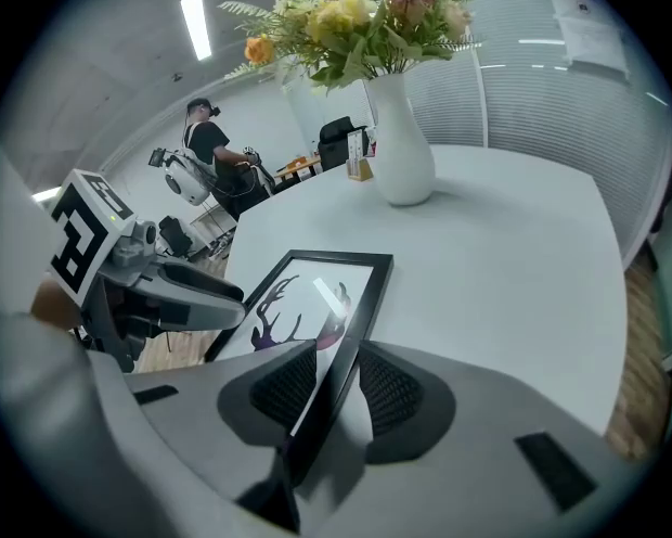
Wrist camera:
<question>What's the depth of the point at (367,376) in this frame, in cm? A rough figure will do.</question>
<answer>Maybe 10 cm.</answer>
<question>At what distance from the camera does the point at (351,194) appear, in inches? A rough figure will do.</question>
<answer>Around 15 in.</answer>
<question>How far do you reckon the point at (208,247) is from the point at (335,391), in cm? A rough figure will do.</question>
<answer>443 cm or so.</answer>
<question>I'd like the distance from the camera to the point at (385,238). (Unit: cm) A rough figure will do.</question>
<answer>21 cm.</answer>
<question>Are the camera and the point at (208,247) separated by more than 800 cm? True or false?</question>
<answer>false</answer>
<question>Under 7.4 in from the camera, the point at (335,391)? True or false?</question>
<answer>true</answer>
